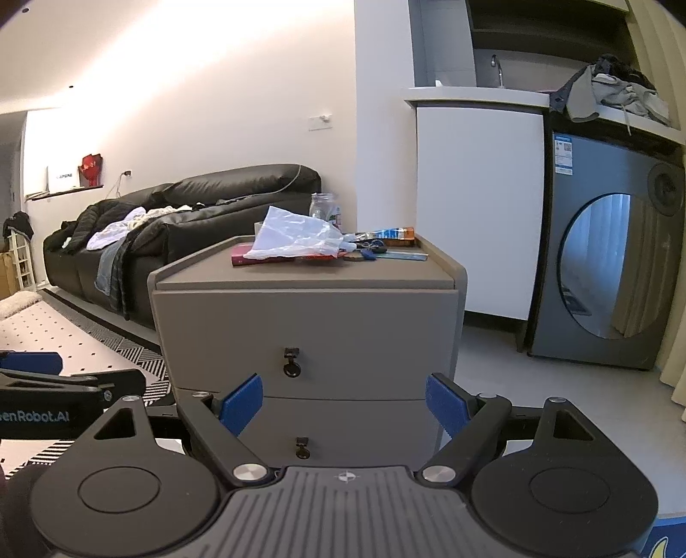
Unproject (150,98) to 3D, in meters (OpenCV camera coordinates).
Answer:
(-1.974, -2.098, 2.299)

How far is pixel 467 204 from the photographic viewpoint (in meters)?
1.017

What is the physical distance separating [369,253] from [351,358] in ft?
0.590

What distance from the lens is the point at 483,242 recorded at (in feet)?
3.399

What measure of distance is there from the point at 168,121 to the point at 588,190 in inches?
123.81

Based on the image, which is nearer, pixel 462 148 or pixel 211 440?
pixel 211 440

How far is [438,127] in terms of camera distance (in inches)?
37.96

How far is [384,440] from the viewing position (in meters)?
0.451

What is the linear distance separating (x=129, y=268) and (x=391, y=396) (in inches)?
48.24

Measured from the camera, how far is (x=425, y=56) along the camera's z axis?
3.707ft

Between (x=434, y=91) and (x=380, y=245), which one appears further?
(x=434, y=91)

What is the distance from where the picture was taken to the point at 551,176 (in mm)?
820

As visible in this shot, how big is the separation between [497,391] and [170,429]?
3.309 feet

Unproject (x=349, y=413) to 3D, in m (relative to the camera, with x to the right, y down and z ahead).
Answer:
(0.008, 0.155, 0.435)

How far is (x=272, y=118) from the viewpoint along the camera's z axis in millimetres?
1860

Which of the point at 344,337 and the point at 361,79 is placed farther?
the point at 361,79

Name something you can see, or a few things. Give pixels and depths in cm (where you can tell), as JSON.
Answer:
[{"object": "grey two-drawer nightstand", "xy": [309, 317], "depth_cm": 39.2}, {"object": "glass jar", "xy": [324, 206]}, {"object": "crumpled clear plastic bag", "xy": [296, 236]}, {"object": "pink book", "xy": [240, 259], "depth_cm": 47.9}, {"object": "snack packet", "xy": [392, 234], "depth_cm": 61.6}]

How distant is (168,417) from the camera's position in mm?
79
